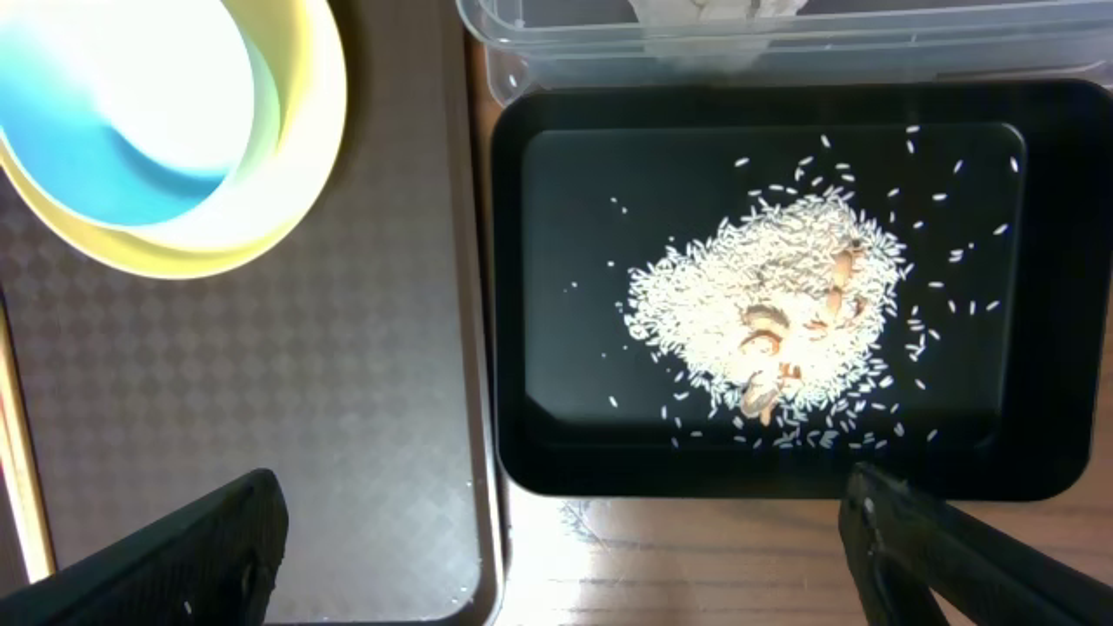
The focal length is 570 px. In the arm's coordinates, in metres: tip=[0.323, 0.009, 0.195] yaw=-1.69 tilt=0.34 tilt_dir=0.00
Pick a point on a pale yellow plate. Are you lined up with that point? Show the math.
Pale yellow plate: pixel (287, 26)
Going straight down, the gripper lands at: (569, 340)
Gap right in the image ≈ -0.142 m
Gap up in the image ≈ 0.157 m
Image right, in the arm's axes = (cos(yaw), sin(yaw)) = (cos(-1.69), sin(-1.69)) = (-0.119, -0.993)
Image up, in the arm's axes = (-sin(yaw), cos(yaw)) = (0.993, -0.119)
Move = gap right · image right + gap up · image up = -0.142 · (-0.119, -0.993) + 0.157 · (0.993, -0.119) = (0.173, 0.122) m
Goal = tip + move = (0.323, 0.009) + (0.173, 0.122) = (0.496, 0.131) m
Distance to move = √(0.173² + 0.122²) = 0.212 m
Lined up (within 0.02 m)? 0.212 ≥ 0.02, so no
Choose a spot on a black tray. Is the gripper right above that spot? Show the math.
Black tray: pixel (644, 146)
Going straight down, the gripper lands at: (569, 340)
Gap right in the image ≈ 0.036 m
Gap up in the image ≈ 0.099 m
Image right, in the arm's axes = (cos(yaw), sin(yaw)) = (cos(-1.69), sin(-1.69)) = (-0.119, -0.993)
Image up, in the arm's axes = (-sin(yaw), cos(yaw)) = (0.993, -0.119)
Move = gap right · image right + gap up · image up = 0.036 · (-0.119, -0.993) + 0.099 · (0.993, -0.119) = (0.094, -0.048) m
Goal = tip + move = (0.323, 0.009) + (0.094, -0.048) = (0.417, -0.039) m
Distance to move = √(0.094² + (-0.048)²) = 0.106 m
Lined up (within 0.02 m)? 0.106 ≥ 0.02, so no
